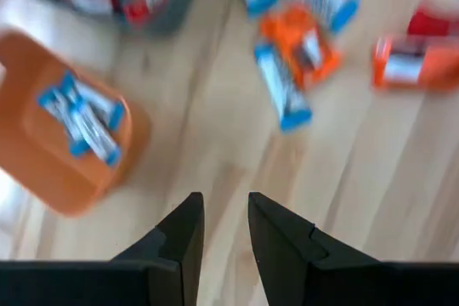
Input: What's the spacing between the jaw tips and the orange bin at 3,122? Reply in plain English.
Output: The gap between the jaw tips and the orange bin at 3,122 is about 371 mm.
